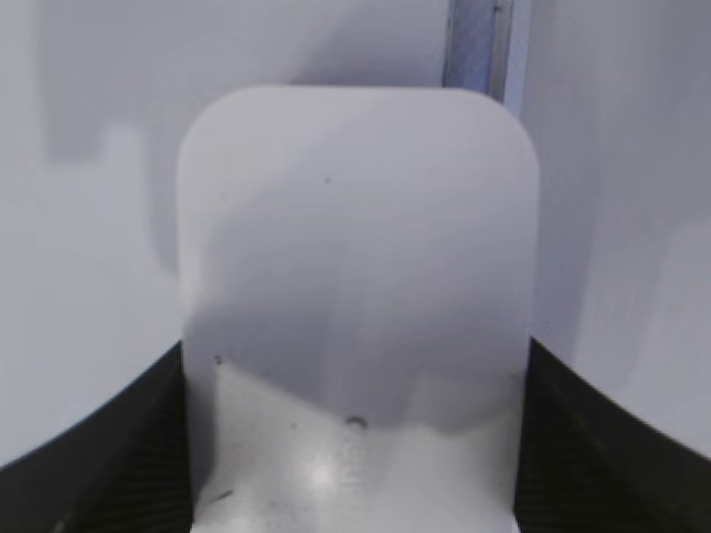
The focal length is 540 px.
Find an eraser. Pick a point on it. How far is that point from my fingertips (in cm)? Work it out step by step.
Where the fingertips would meet: pixel (352, 360), depth ≈ 12.1 cm
Eraser: pixel (356, 243), depth ≈ 9.7 cm
Ahead = object depth − fingertip depth = 9.7 − 12.1 = -2.4 cm
Right of the fingertips ≈ 0.1 cm
Down from the fingertips ≈ -2.6 cm
Straight-line distance = √(ahead² + right² + down²) = √((-2.4)² + 0.1² + (-2.6)²) = 3.5 cm
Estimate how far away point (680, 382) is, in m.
0.162
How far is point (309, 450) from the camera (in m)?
0.102
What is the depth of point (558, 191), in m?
0.141
